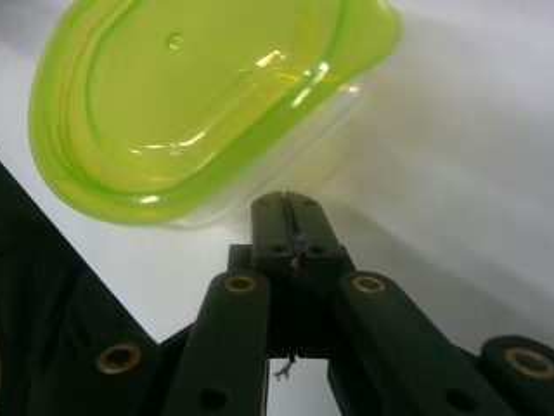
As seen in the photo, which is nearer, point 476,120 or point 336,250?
point 336,250

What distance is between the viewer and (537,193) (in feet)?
0.376

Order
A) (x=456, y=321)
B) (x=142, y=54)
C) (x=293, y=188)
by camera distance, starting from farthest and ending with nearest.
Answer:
(x=142, y=54)
(x=293, y=188)
(x=456, y=321)

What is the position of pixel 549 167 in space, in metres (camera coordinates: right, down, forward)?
(0.079, -0.012, 0.116)

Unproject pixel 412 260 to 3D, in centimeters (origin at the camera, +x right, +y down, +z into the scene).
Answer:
(4.1, 1.6, 12.0)

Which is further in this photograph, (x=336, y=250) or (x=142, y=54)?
(x=142, y=54)

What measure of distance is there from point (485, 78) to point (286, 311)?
0.107 metres

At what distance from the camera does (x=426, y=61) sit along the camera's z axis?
0.141 meters

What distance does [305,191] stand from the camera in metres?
0.129

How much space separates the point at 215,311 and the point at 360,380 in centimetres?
2.7

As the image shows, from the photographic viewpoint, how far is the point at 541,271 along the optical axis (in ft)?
0.354

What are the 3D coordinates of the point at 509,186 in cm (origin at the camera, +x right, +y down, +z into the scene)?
(6.9, -0.6, 11.8)

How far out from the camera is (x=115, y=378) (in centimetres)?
5.1

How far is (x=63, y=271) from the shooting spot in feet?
0.873

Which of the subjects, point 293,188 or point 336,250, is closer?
point 336,250

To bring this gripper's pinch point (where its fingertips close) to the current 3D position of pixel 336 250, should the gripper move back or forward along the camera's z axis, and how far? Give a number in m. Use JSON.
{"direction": "back", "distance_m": 0.032}

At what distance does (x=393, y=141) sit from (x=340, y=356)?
0.280 ft

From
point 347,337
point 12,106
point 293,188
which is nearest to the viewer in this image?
point 347,337

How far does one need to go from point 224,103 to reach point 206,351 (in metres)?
0.124

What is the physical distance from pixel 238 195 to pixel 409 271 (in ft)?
0.208

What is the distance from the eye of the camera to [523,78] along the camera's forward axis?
0.127 meters

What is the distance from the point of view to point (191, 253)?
5.78 inches

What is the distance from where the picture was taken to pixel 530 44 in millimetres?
130

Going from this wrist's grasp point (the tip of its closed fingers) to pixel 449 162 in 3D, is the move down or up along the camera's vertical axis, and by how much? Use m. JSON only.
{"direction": "up", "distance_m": 0.021}

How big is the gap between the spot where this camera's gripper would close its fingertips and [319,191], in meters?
0.024

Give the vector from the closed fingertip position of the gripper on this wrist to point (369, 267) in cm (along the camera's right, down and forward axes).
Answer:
(3.0, 1.3, 1.1)

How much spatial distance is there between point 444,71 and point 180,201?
0.343 ft
